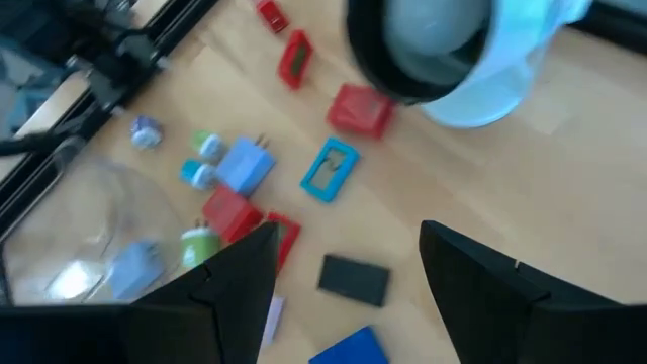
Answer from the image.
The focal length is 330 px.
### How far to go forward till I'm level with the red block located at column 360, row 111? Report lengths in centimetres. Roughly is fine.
24 cm

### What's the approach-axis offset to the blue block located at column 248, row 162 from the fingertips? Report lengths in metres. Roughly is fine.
0.26 m

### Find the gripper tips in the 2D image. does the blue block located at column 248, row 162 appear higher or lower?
higher

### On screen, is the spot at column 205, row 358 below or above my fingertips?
below

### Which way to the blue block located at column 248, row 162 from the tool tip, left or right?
left

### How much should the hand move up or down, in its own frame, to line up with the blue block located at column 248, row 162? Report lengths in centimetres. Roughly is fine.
down 5 cm

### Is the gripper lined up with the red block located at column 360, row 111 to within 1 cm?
nope

